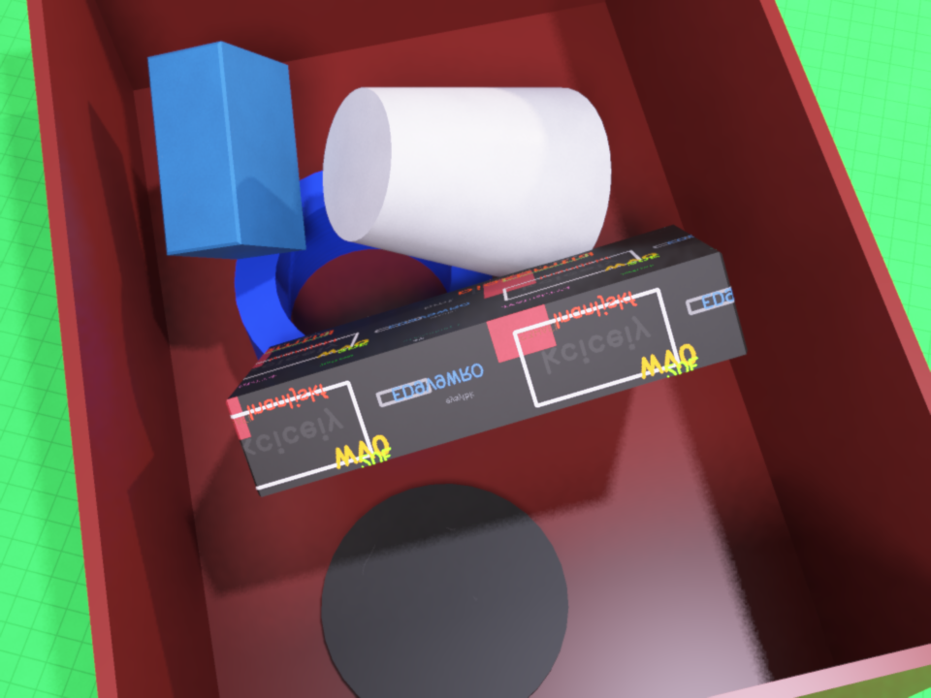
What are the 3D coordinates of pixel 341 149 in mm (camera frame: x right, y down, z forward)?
(-48, -77, 468)

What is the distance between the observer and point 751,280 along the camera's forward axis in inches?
19.92

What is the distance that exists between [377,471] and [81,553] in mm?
132

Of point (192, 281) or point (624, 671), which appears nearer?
point (624, 671)

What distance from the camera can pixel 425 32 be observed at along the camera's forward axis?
63.2 centimetres

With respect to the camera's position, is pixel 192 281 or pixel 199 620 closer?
pixel 199 620

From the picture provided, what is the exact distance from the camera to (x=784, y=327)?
1.571 ft

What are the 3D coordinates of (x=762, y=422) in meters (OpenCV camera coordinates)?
(0.129, 0.032, 0.530)

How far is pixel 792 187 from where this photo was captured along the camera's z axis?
0.44 meters

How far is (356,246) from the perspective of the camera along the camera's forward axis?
57.9cm

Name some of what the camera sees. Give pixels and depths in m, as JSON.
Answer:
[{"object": "cup", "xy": [468, 174], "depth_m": 0.446}, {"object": "block", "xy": [226, 153], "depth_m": 0.467}]

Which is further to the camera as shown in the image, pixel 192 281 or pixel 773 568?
pixel 192 281

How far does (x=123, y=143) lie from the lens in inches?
21.79

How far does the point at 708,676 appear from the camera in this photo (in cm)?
50.1

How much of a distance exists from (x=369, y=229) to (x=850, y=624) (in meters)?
0.24

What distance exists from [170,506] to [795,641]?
0.26m

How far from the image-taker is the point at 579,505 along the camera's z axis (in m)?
0.53

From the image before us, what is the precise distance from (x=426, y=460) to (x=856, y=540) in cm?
18.6
